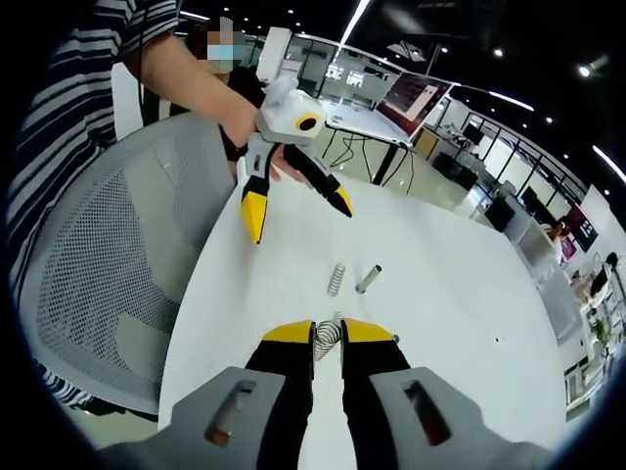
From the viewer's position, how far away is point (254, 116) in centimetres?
23.2

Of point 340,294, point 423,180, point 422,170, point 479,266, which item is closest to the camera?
point 340,294

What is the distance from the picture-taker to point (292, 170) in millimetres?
291

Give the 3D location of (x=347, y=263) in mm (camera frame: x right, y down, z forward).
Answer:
(44, 52, 337)

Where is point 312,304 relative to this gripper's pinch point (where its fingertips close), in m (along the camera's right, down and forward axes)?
(-0.015, 0.034, 0.139)

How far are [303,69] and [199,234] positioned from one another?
527.1 cm

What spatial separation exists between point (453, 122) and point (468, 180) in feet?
5.75

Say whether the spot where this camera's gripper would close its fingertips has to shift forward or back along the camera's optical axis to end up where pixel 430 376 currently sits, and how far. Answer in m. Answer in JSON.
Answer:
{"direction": "back", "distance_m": 0.076}

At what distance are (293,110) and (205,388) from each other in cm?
24.1

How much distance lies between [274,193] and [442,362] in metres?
0.44

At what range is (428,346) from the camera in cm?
25.5

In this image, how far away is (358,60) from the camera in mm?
3582

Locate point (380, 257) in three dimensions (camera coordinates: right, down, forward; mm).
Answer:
(111, 46, 372)

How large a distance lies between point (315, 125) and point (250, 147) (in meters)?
0.08

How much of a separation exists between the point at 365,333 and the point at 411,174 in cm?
372.3

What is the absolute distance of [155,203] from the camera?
0.664ft

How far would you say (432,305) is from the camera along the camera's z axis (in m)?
0.32

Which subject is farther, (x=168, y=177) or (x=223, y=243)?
(x=223, y=243)

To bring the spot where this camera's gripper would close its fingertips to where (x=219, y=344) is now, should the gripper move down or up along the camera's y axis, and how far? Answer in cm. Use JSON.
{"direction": "down", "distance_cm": 6.4}

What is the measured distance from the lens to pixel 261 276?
10.73 inches

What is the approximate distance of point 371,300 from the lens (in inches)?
11.66

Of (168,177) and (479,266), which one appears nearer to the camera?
(168,177)

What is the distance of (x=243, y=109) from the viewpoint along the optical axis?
0.744 ft

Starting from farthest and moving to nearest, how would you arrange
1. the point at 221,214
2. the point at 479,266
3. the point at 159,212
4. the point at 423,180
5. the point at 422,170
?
1. the point at 422,170
2. the point at 423,180
3. the point at 479,266
4. the point at 221,214
5. the point at 159,212

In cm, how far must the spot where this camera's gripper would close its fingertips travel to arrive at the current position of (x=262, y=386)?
8.1

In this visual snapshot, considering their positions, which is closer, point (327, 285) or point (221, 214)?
point (327, 285)

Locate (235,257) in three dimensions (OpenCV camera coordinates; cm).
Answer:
(-12.4, 3.6, 28.1)
